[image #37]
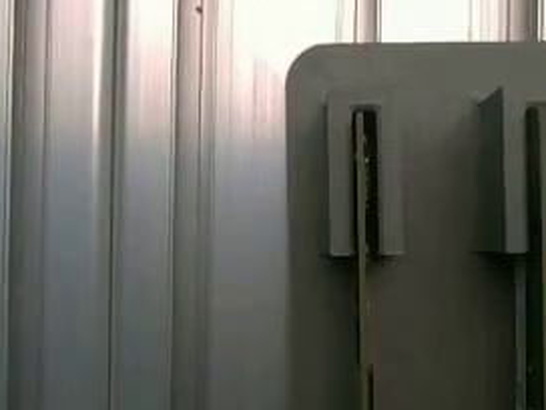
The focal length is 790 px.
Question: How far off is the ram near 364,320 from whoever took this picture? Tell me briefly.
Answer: It's roughly 16.0cm from the lens.

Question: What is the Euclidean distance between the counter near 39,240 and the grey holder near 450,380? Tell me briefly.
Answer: Just about 10.4cm.

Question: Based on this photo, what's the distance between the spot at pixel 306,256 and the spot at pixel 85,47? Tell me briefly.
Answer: Best guess: 7.4cm.

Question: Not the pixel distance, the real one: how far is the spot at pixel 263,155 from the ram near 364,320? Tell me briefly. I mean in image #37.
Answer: Around 5.2cm.

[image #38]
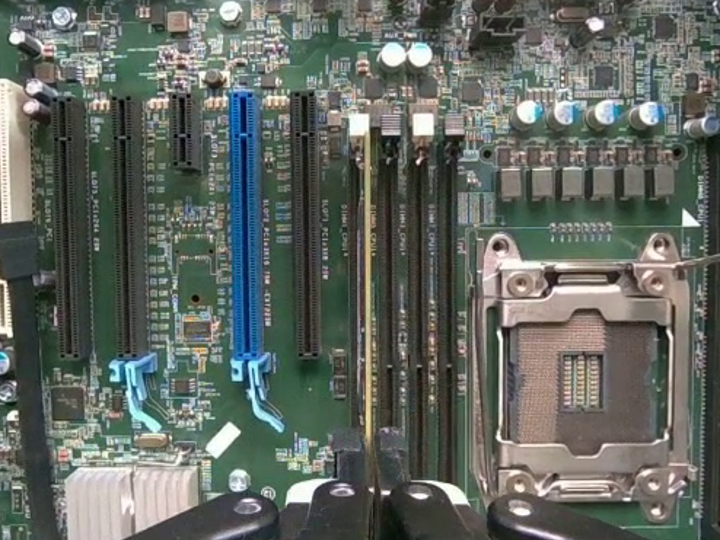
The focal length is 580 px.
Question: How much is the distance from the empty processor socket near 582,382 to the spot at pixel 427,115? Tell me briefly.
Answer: About 10.6cm apart.

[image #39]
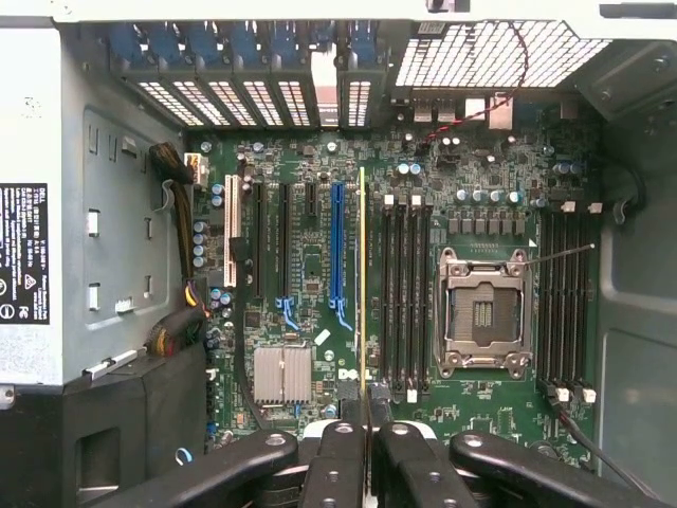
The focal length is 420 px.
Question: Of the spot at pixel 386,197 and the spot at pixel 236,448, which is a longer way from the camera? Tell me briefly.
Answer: Probably the spot at pixel 386,197.

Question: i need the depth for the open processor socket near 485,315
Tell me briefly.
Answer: Close to 32.6cm.

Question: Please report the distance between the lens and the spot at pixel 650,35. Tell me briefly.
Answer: The depth is 19.2cm.

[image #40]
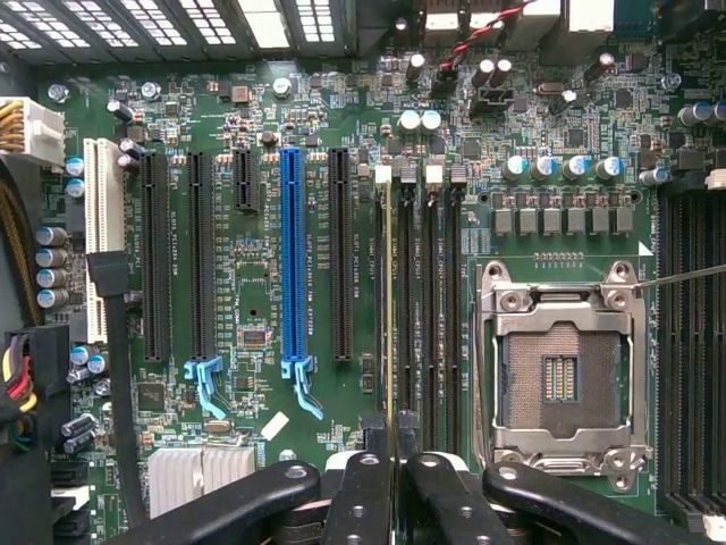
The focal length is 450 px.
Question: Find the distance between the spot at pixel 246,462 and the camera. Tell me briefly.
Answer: 19.3cm from the camera.

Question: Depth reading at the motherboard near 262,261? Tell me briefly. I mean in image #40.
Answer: Depth: 19.8cm.

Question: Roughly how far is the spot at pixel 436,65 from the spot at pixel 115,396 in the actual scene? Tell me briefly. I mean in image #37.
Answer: That's roughly 11.0cm.

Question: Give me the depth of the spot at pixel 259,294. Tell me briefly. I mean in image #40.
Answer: Close to 19.8cm.

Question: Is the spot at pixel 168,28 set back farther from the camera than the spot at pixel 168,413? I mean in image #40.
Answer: No.

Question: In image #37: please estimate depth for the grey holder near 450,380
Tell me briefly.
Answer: About 18.1cm.

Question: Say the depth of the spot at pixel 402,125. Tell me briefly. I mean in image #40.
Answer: Looks like 18.9cm.

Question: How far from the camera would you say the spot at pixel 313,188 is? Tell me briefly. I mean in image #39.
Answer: Roughly 32.0cm from the viewpoint.

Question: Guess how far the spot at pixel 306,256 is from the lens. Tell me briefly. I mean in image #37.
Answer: 18.7cm.

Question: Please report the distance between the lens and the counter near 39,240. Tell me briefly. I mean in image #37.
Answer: Maybe 19.5cm.

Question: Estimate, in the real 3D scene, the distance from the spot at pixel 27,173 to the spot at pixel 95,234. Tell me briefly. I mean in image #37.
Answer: The distance is about 2.3cm.

